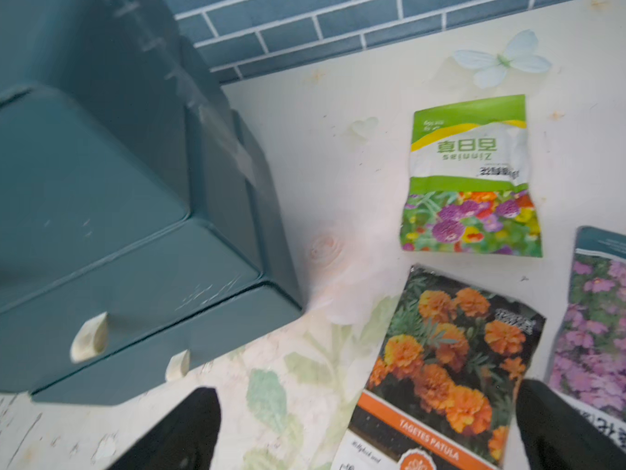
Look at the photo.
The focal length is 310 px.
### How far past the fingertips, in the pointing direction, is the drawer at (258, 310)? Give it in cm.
12.3

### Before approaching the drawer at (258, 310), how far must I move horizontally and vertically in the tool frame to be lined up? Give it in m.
0.080 to the left / 0.081 down

